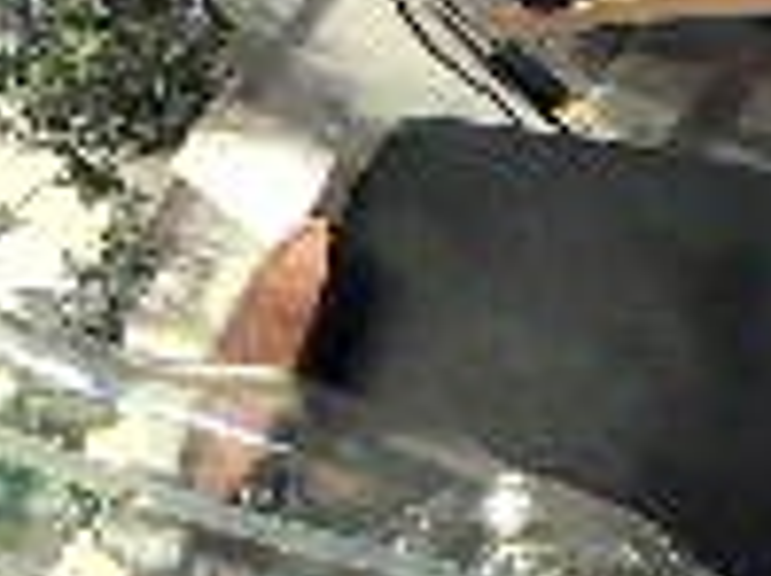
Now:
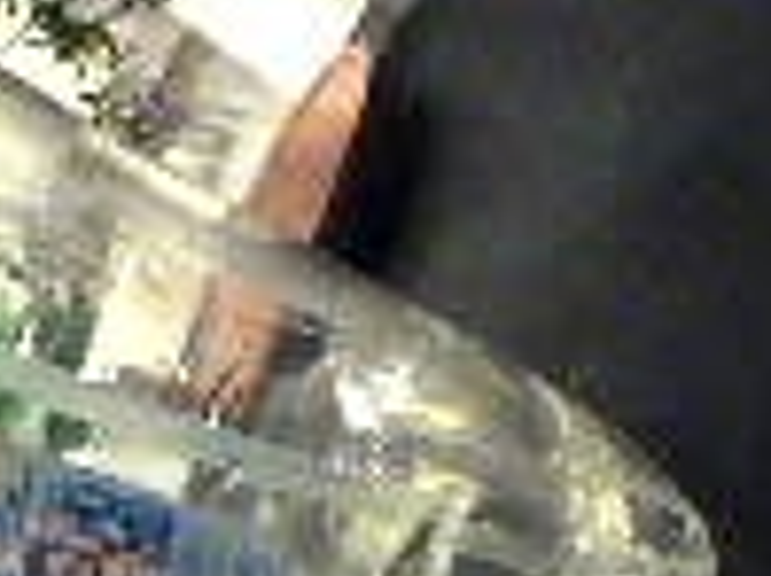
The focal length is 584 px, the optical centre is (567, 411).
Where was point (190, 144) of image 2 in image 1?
[177, 266]
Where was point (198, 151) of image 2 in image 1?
[184, 273]
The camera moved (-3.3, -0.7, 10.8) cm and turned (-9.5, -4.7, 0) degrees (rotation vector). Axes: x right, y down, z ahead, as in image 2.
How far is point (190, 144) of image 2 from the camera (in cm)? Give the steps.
Same point in image 1: (177, 266)
Lens distortion: too large to triangulate
Depth by eye ≈ 44.7 cm
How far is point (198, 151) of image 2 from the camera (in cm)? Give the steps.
Same point in image 1: (184, 273)
Lens distortion: too large to triangulate
Depth by eye ≈ 45.6 cm
